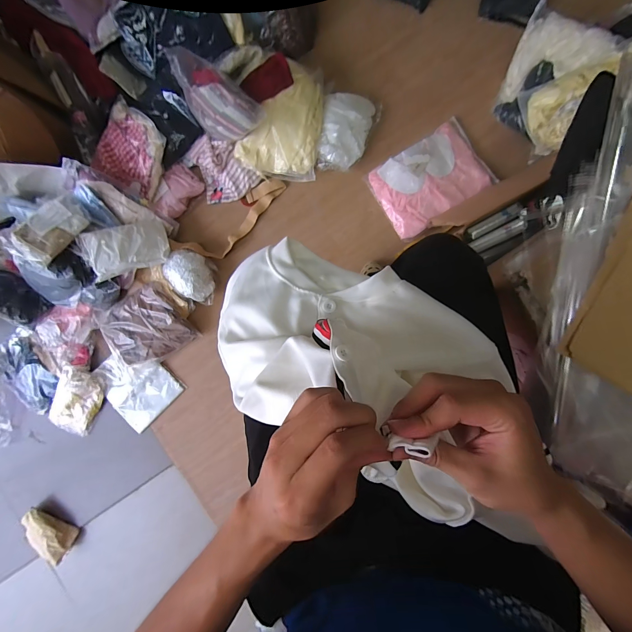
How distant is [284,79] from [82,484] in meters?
1.482

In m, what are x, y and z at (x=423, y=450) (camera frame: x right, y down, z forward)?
(0.070, 0.088, 0.199)

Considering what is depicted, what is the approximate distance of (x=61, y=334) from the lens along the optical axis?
3.291 ft

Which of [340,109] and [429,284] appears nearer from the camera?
[429,284]

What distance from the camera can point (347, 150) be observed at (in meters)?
0.918

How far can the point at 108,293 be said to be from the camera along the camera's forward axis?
3.006ft

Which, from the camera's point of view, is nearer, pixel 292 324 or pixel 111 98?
pixel 292 324

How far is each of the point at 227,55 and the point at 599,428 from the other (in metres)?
1.146

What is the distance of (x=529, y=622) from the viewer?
0.308 metres

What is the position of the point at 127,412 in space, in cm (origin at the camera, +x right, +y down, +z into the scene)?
(-63.6, 32.8, 103.3)

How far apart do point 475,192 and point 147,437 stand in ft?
4.289

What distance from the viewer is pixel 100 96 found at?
0.884 metres

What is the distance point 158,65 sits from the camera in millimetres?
897

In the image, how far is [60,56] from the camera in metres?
0.835

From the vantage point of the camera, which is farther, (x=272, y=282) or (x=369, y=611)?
(x=272, y=282)

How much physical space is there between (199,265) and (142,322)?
0.849 ft

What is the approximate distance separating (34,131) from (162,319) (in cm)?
59.0

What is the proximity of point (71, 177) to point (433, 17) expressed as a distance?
1.171m

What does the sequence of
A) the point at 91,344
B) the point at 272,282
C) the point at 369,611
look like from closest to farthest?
the point at 369,611
the point at 272,282
the point at 91,344

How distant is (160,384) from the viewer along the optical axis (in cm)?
102.1

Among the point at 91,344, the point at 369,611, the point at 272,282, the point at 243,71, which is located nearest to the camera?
the point at 369,611

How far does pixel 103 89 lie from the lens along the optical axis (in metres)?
0.880

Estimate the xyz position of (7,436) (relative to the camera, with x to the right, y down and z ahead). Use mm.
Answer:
(-1082, 423, 1070)
